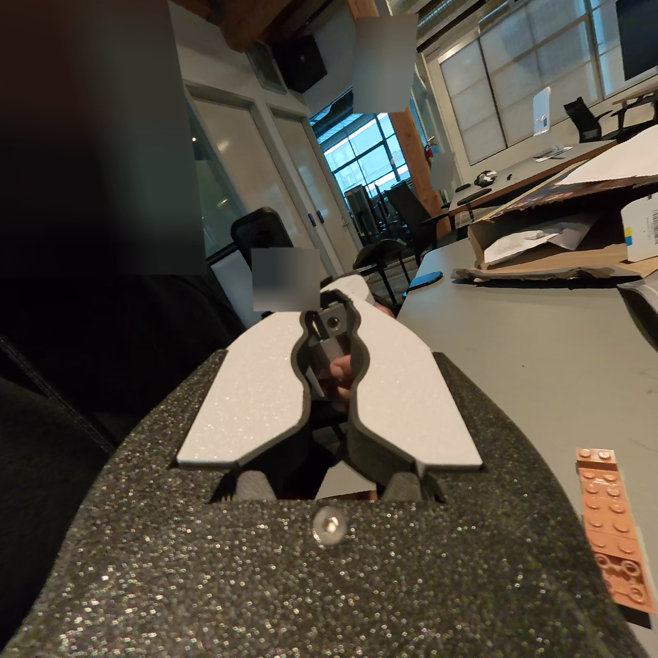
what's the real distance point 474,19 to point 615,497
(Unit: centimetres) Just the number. 735.4
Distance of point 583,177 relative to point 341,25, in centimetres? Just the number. 471.4
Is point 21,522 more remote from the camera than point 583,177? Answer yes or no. no
